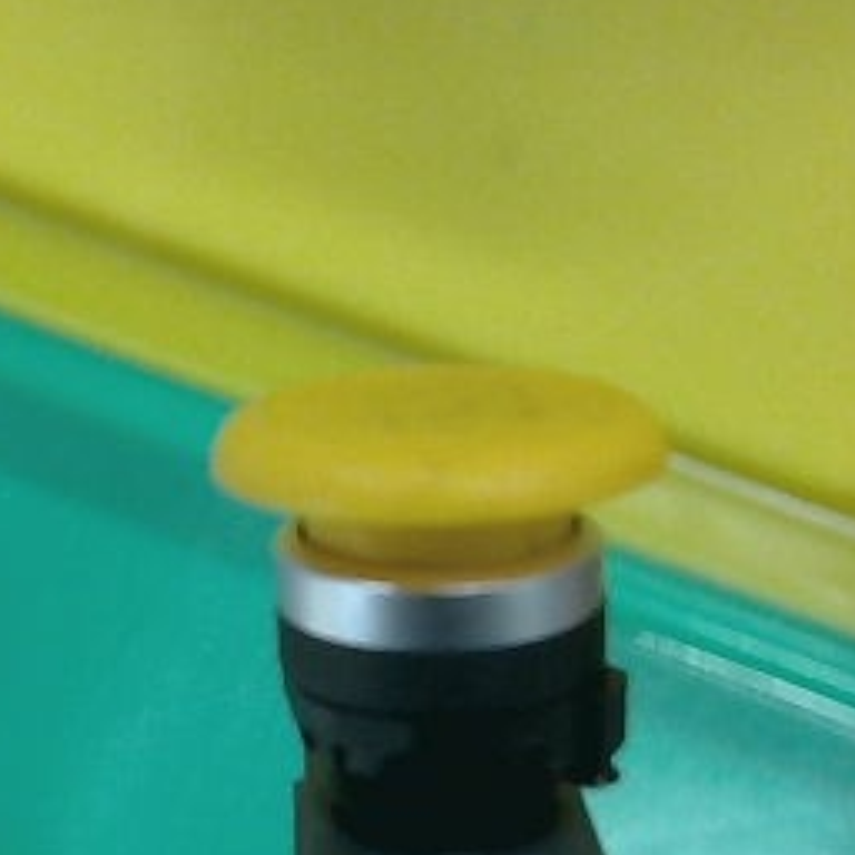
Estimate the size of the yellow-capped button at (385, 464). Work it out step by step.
Physical span ≈ 3.8 cm
Endpoints: (215, 464), (659, 464)
Span in the image = 659 − 215 = 444 px
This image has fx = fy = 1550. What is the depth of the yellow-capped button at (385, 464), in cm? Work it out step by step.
Distance = focal length × physical span ÷ span in the image = 1550 × 3.8 ÷ 444 = 13.3 cm
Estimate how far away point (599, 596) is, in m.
0.129
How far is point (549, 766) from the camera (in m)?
0.130
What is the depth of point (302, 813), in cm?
14.0
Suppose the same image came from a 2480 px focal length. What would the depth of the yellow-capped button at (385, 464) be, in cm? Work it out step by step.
Distance = focal length × physical span ÷ span in the image = 2480 × 3.8 ÷ 444 = 21.2 cm
